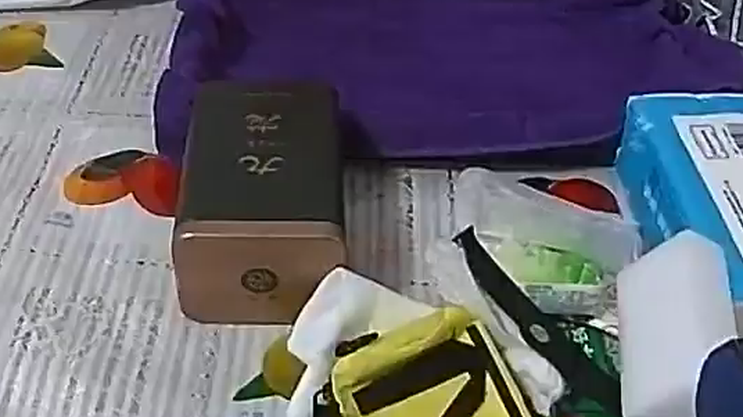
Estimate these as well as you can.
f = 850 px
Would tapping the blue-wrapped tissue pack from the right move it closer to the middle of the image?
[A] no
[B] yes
[B]

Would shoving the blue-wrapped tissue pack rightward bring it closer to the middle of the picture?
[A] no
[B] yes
[A]

